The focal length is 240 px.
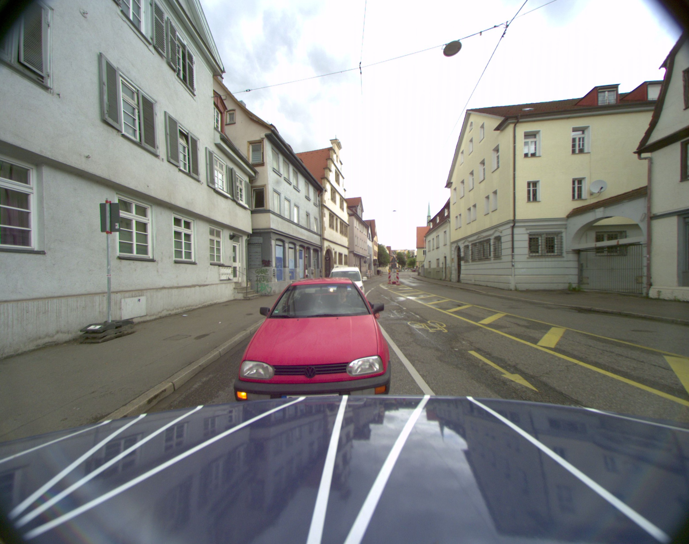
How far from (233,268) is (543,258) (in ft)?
60.7

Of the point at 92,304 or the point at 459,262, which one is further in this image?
the point at 459,262

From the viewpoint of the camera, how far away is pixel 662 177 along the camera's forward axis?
1011 cm

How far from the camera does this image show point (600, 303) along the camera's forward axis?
10.6 m

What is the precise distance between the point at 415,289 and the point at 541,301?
8726 mm

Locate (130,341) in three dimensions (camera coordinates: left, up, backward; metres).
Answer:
(4.94, -1.52, -5.55)

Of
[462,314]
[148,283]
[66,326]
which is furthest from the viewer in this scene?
[462,314]

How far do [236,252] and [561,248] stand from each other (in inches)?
768

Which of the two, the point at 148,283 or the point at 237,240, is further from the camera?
the point at 237,240

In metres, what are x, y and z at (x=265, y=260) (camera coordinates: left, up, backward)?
(4.69, 0.84, -14.20)

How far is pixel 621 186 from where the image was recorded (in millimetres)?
14460

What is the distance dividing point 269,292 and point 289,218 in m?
5.84

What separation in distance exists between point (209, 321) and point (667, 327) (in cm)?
1338

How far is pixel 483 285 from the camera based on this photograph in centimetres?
1931

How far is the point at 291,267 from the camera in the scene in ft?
57.0

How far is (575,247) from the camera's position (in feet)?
47.8

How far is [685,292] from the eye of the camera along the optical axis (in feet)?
30.6

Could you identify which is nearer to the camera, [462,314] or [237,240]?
[462,314]

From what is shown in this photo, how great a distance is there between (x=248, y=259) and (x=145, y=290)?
25.1ft

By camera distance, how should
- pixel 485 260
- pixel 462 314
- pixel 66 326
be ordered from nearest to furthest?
1. pixel 66 326
2. pixel 462 314
3. pixel 485 260

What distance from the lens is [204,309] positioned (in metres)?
9.55

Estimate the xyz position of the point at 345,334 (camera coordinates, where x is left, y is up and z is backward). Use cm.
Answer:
(0, -74, -299)

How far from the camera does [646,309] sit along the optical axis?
8.88 metres
